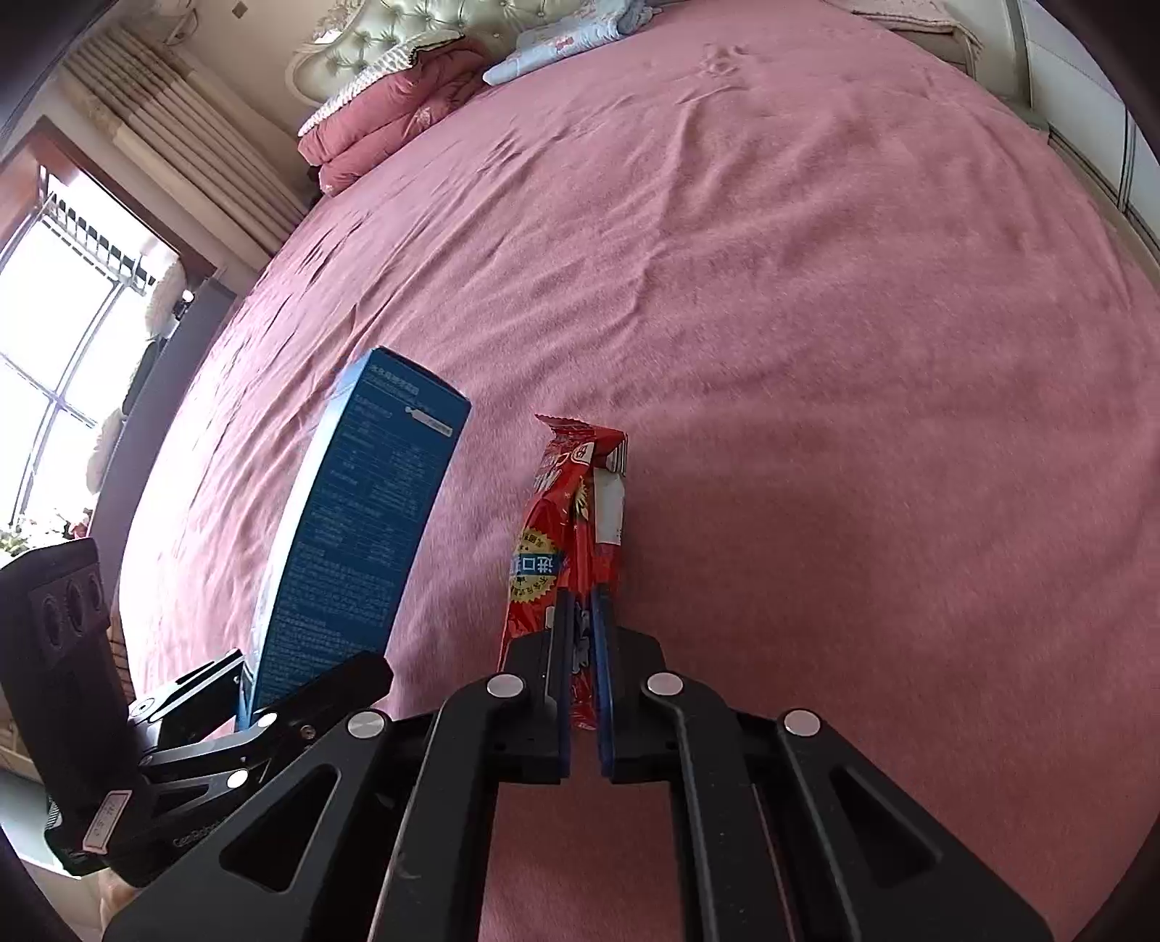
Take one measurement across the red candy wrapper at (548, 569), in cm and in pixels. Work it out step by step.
True size ≈ 3.3 cm
Edges: (512, 564), (615, 579)
Size in the image = √((615 - 512)² + (579 - 564)²) = 104 px
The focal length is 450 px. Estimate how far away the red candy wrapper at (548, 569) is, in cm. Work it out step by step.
Distance = focal length · true size / size in the image = 450 · 3.3 / 104 = 14.3 cm
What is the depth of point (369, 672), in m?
0.130
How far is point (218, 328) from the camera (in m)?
1.434
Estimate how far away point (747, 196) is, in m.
0.203
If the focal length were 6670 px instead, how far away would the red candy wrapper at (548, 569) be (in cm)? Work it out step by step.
Distance = focal length · true size / size in the image = 6670 · 3.3 / 104 = 211.6 cm
